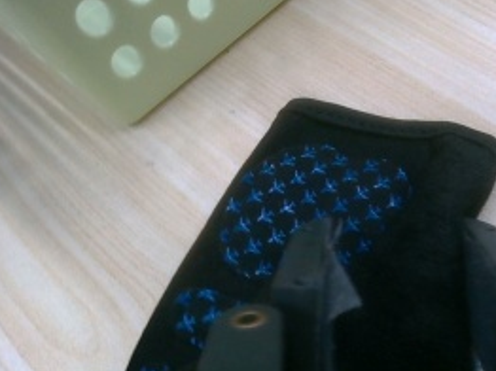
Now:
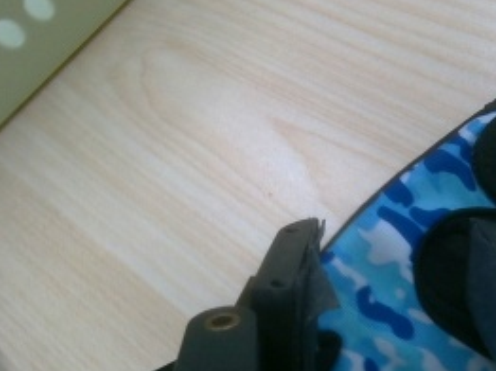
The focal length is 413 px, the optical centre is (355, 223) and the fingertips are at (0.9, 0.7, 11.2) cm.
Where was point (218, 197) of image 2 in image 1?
out of view
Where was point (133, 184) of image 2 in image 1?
[462, 44]
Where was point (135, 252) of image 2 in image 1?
[480, 103]
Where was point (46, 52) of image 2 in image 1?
out of view
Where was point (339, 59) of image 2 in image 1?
out of view
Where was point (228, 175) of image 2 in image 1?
out of view
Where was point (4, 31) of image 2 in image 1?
out of view
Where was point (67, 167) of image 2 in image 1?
[386, 25]
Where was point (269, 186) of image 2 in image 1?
out of view
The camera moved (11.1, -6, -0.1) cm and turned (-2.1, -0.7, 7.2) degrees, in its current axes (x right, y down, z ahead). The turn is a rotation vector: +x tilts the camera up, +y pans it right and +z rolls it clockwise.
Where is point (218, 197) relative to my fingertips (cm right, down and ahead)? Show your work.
Match in image 1: out of view, so can't triangulate
Estimated depth ≈ 13.9 cm
Right of the camera = (x − centre x) × depth ÷ focal length = (218 − 355) × 13.9 ÷ 413 = -4.6 cm
Down from the camera = (y − centre y) × depth ÷ focal length = (197 − 223) × 13.9 ÷ 413 = -0.9 cm
From the fingertips = (right, down, depth) − fingertips = (-4.6, -0.9, 13.9) − (0.9, 0.7, 11.2) = (-5.5, -1.6, 2.7) cm
Between the fingers? no
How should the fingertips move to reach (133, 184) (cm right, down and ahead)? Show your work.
Match in image 1: (462, 44)
Lens distortion: small
Corrected for the turn = (462, 44) rotated by (2.1, 0.7, -7.2) degrees = (445, 13)
Shift in x = 445 − 133 = 312 px
Pixels from centre = 445 − 355 = 90 px
Depth = (focal length × move right − pixels from centre × move ahead) ÷ shift = (413 × 11.1 − 90 × (-0.1)) ÷ 312 = (4584.3 − (-9)) ÷ 312 = 4593.3 ÷ 312 = 14.7 cm
Right of the camera = (x − centre x) × depth ÷ focal length = (133 − 355) × 14.7 ÷ 413 = -7.9 cm
Down from the camera = (y − centre y) × depth ÷ focal length = (184 − 223) × 14.7 ÷ 413 = -1.4 cm
From the fingertips = (right, down, depth) − fingertips = (-7.9, -1.4, 14.7) − (0.9, 0.7, 11.2) = (-8.8, -2.1, 3.5) cm
Between the fingers? no
